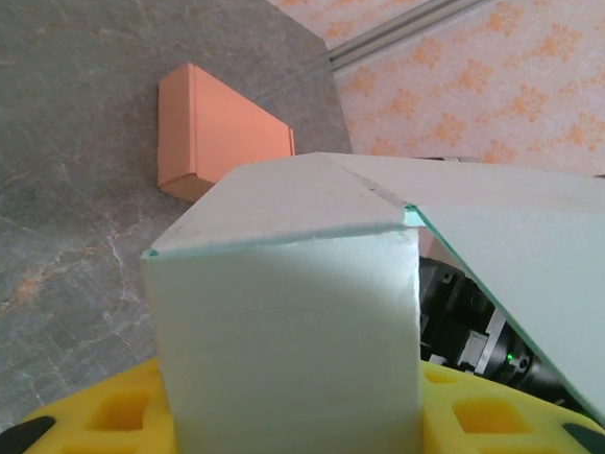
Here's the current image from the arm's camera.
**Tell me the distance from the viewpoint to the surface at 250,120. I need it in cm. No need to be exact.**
40 cm

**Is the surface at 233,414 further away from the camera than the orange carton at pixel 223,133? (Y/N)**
N

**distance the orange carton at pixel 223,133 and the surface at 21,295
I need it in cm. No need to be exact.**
20 cm

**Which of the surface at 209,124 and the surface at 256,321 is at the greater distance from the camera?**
the surface at 209,124

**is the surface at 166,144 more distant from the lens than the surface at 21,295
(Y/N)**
Y

